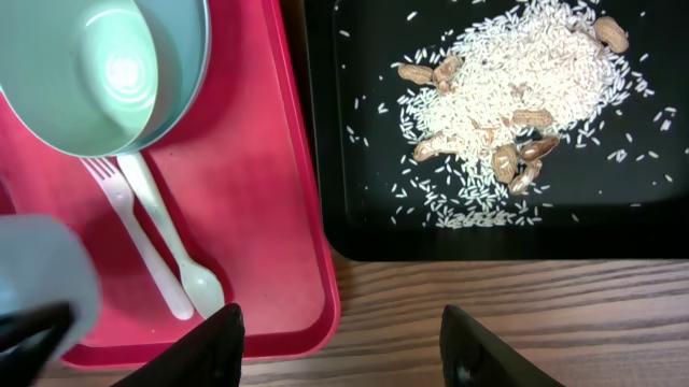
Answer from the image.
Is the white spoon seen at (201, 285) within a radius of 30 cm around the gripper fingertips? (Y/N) Y
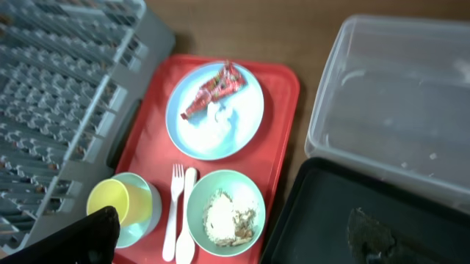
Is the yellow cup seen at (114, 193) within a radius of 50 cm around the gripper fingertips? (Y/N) Y
